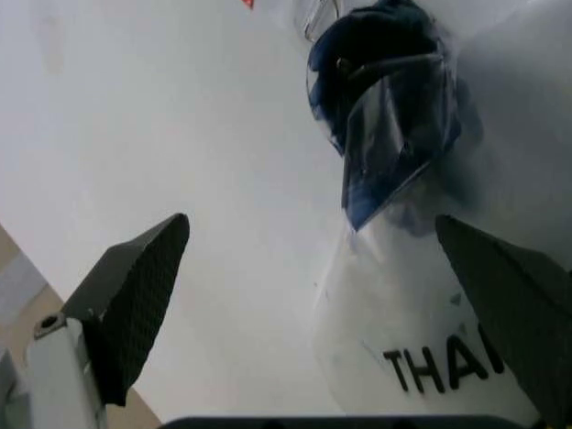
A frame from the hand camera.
Query: quick q: the surface at x=460, y=192 farther from cam than the surface at x=232, y=403?
Result: no
Query: quick check: the surface at x=151, y=179 or the handles near x=384, y=95 closer to cam?
Result: the handles near x=384, y=95
Query: Give the depth of the surface at x=523, y=14 relative to the camera.
Result: 0.127 m
Query: How far from the camera would you say the surface at x=475, y=90 is?
Result: 0.133 m
Query: Tell me the distance from the viewpoint to the surface at x=37, y=229.
Result: 0.578 m
Query: Say the depth of the surface at x=138, y=26.
Result: 0.237 m
Query: How far is the surface at x=37, y=229 to the handles near x=384, y=95?
Result: 0.703 m
